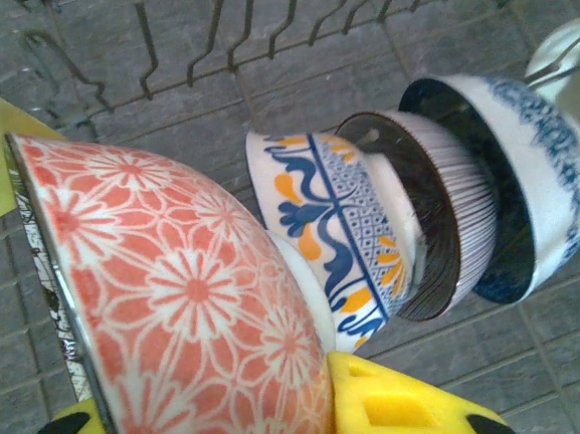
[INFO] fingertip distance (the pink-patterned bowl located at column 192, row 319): 2 inches.
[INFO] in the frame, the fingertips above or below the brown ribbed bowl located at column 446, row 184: Below.
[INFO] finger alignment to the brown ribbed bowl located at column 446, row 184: Right by 3 inches; up by 1 inch.
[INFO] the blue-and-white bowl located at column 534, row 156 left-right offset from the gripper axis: Right by 4 inches.
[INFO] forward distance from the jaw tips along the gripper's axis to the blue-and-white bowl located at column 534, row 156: 3 inches.
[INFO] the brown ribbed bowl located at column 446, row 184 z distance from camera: 6 inches.
